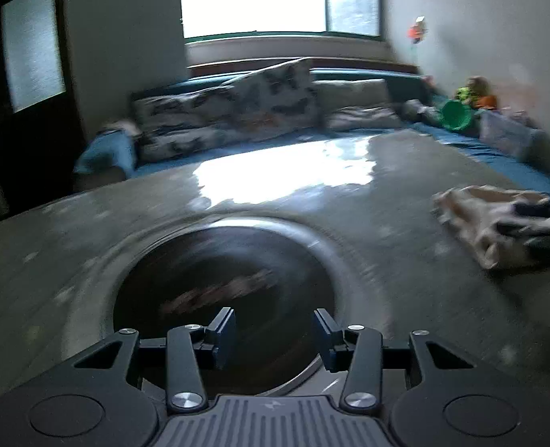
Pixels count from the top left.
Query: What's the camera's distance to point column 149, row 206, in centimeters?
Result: 42.6 centimeters
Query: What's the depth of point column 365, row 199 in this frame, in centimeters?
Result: 41.5 centimeters
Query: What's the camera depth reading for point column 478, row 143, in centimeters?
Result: 165.0 centimeters
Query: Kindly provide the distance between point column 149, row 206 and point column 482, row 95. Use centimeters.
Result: 248.8 centimeters
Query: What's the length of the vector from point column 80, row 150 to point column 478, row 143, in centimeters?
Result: 282.0 centimeters
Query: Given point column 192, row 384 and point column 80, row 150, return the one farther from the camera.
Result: point column 80, row 150
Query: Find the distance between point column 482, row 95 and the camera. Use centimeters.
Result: 178.0 centimeters
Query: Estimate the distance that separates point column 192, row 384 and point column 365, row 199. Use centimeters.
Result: 38.7 centimeters
